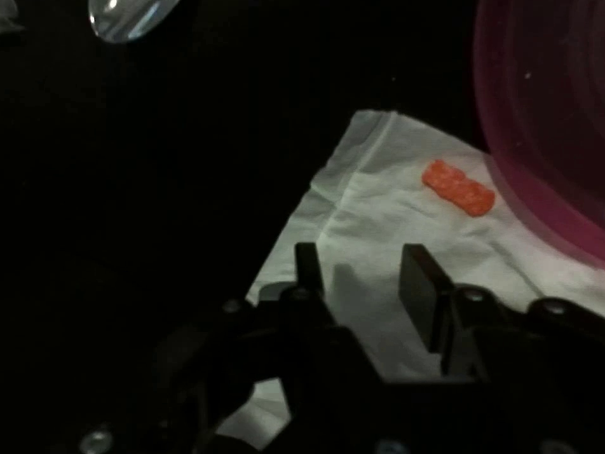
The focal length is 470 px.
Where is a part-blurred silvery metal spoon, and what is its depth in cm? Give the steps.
Pixel: (126, 16)
Endpoints: (89, 19), (163, 19)
Size in pixels = 163 - 89 = 74 px
Actual size ~ 2.9 cm
Depth = focal length * actual size / size in pixels = 470 * 2.9 / 74 = 18.4 cm
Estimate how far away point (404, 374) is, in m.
0.234
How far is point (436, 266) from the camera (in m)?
0.146
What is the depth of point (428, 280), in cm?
13.9
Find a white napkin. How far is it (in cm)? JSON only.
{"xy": [368, 210], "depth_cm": 20.9}
